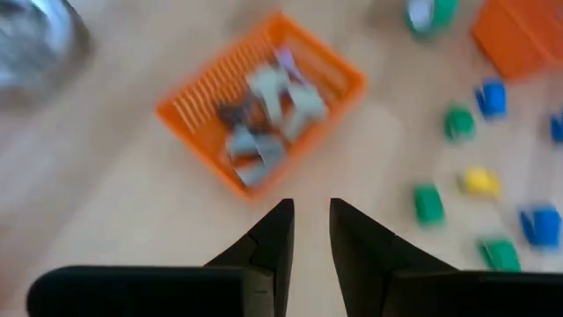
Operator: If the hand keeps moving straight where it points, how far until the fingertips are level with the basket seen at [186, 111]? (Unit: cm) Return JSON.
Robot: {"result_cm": 15.9}
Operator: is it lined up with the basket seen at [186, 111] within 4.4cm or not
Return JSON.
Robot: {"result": false}
